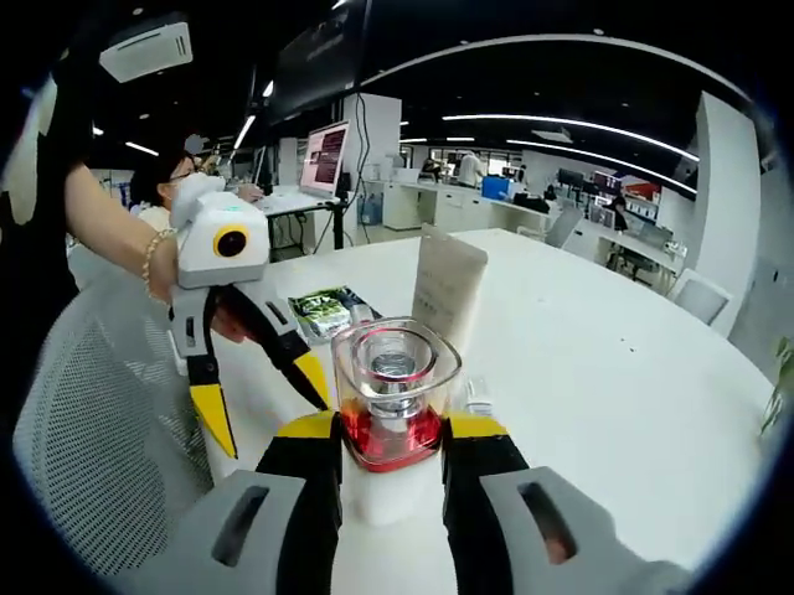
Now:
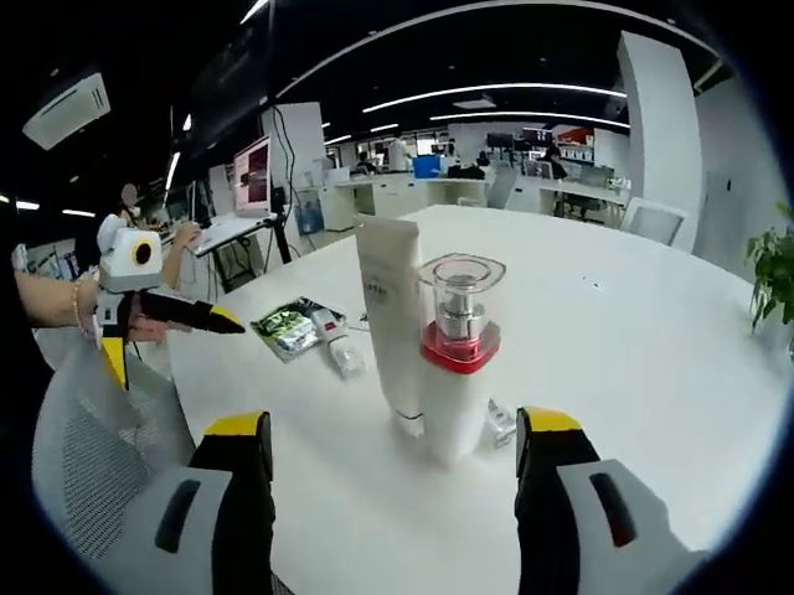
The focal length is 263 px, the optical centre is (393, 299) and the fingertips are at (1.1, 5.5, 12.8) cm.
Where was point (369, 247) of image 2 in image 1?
[430, 262]
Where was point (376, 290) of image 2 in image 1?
[426, 306]
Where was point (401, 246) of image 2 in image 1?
[465, 270]
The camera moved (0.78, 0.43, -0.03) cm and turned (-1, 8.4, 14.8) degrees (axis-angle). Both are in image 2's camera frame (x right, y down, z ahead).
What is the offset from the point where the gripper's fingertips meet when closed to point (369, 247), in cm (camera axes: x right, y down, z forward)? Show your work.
Match in image 1: (430, 262)
Lens distortion: too large to triangulate
Estimated depth ≈ 15.7 cm
Right of the camera = (x - centre x) × depth / focal length = (369 - 393) × 15.7 / 263 = -1.4 cm
Down from the camera = (y - centre y) × depth / focal length = (247 - 299) × 15.7 / 263 = -3.1 cm
From the fingertips = (right, down, depth) - fingertips = (-1.4, -3.1, 15.7) - (1.1, 5.5, 12.8) = (-2.5, -8.6, 2.9) cm
Between the fingers? no
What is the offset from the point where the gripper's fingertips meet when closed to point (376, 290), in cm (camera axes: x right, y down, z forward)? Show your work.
Match in image 1: (426, 306)
Lens distortion: small
Corrected for the turn = (426, 306) rotated by (1, -8.4, -14.8) degrees = (388, 298)
Parallax in x = 388 - 376 = 12 px
Pixels from centre = 388 - 393 = -5 px
Depth = (focal length × move right - pixels from centre × move ahead) / parallax = (263 × 0.78 - (-5) × (-0.03)) / 12 = (205.14 - 0.15) / 12 = 204.99 / 12 = 17.1 cm
Right of the camera = (x - centre x) × depth / focal length = (376 - 393) × 17.1 / 263 = -1.1 cm
Down from the camera = (y - centre y) × depth / focal length = (290 - 299) × 17.1 / 263 = -0.6 cm
From the fingertips = (right, down, depth) - fingertips = (-1.1, -0.6, 17.1) - (1.1, 5.5, 12.8) = (-2.2, -6.1, 4.3) cm
Between the fingers? no
